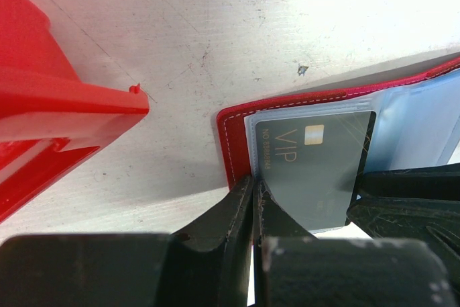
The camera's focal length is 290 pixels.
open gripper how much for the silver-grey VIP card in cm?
5.7 centimetres
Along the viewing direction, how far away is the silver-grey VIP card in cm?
14.4 centimetres
